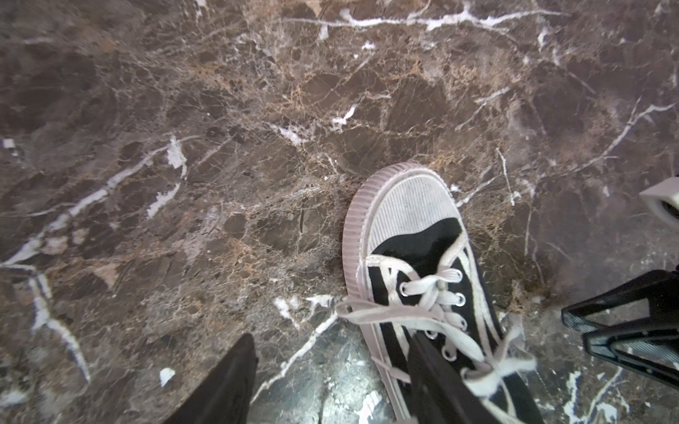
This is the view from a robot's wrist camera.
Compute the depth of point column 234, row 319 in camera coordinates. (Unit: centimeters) Approx. 17 cm.
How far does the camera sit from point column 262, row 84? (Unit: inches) Approx. 8 in.
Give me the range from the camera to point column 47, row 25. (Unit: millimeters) Approx. 165 mm.
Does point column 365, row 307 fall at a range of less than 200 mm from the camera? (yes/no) Yes.
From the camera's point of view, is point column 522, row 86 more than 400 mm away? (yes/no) No.
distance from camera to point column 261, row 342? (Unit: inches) Approx. 7 in.
